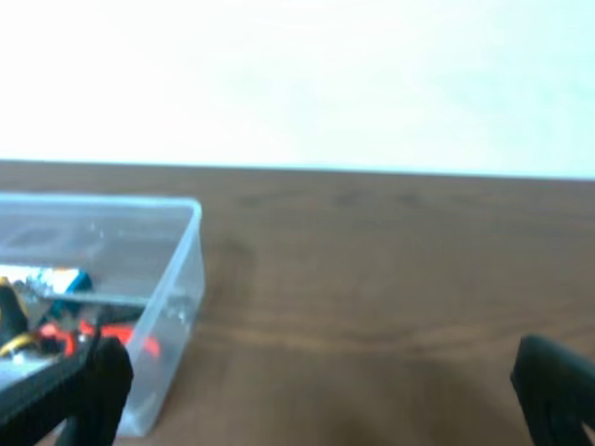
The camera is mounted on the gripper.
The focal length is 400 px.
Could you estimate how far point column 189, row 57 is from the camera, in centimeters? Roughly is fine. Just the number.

55

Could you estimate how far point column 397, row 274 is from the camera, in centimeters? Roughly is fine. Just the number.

43

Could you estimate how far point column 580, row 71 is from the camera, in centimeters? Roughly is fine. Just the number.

49

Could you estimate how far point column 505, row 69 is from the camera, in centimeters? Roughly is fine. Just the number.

50

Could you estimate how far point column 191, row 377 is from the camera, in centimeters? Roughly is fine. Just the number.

34

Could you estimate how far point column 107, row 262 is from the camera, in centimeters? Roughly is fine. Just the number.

43

